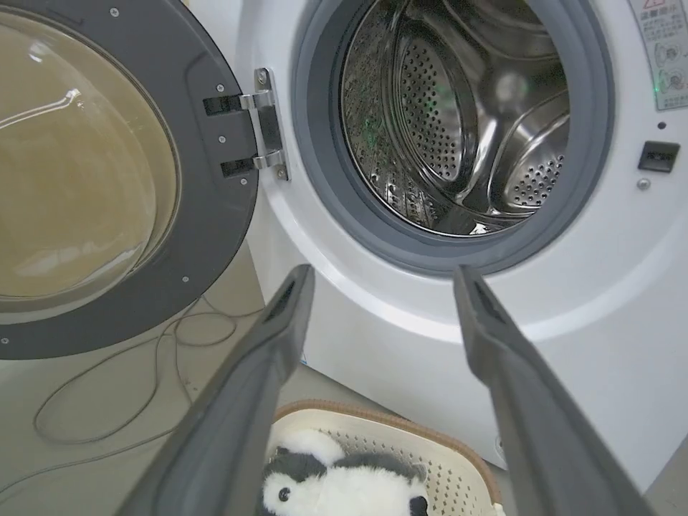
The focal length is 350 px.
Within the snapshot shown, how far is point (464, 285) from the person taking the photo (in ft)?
0.310

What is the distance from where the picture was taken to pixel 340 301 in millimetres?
516

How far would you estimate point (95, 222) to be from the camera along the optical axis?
382mm

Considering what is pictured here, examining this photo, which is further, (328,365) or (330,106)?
(328,365)

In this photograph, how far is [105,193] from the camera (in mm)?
373

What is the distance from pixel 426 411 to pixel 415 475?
0.377 feet

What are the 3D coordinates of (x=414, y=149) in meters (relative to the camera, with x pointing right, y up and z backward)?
(0.156, 0.240, -0.759)

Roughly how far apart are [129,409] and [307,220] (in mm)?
530

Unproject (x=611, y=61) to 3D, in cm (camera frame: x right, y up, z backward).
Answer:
(18.9, 14.0, -22.6)

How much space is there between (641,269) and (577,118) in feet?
0.444

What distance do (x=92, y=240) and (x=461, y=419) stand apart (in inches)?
19.58

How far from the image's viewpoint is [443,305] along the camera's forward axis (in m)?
0.421

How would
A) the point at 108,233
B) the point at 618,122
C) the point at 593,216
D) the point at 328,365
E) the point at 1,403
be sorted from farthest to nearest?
1. the point at 1,403
2. the point at 328,365
3. the point at 108,233
4. the point at 593,216
5. the point at 618,122

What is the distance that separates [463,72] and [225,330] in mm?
761

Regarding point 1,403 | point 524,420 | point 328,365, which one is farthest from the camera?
point 1,403

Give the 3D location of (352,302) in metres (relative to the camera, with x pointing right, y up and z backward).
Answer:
(0.014, -0.063, -0.500)

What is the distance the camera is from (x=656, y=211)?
245mm

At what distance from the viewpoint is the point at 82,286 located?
0.409 m

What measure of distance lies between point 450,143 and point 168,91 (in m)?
0.517

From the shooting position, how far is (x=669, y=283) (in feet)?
0.812

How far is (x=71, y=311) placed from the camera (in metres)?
0.433

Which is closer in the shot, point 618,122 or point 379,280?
point 618,122
